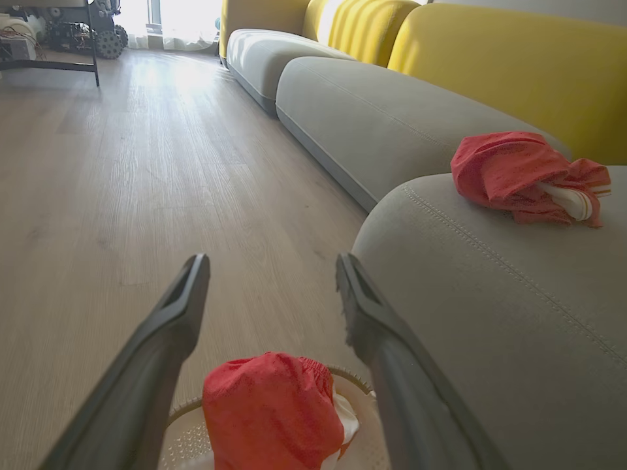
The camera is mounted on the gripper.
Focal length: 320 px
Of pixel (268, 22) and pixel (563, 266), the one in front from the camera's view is pixel (563, 266).
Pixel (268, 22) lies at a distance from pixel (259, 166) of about 6.5 feet.
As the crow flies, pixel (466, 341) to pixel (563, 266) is 0.5 feet.
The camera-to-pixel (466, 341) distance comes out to 1.4 feet.
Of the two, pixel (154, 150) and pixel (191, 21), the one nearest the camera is pixel (154, 150).
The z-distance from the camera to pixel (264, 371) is 1.4 feet.
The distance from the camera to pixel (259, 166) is 4.3 feet.
